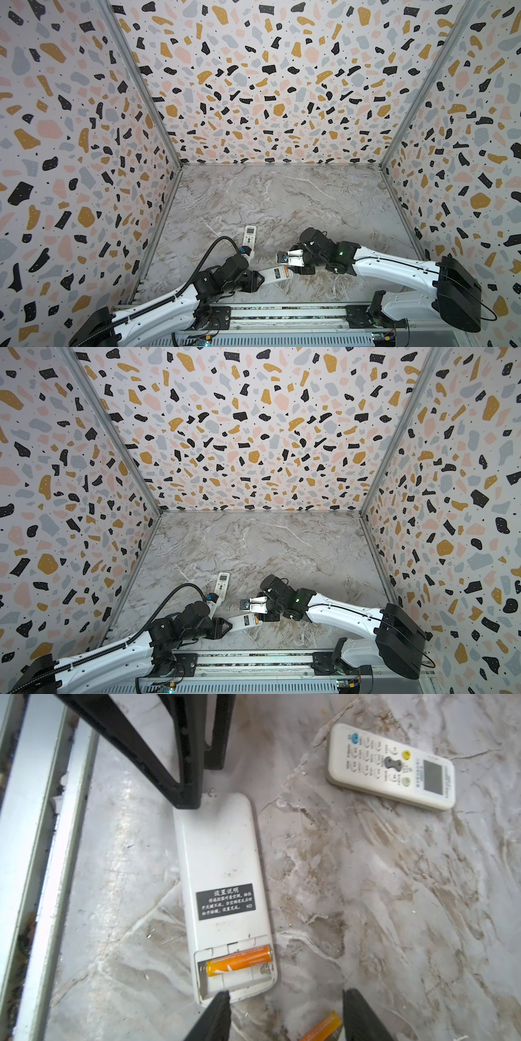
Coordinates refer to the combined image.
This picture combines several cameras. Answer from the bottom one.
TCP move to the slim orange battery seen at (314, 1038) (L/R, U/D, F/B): 21 mm to the right, 93 mm down and 40 mm forward
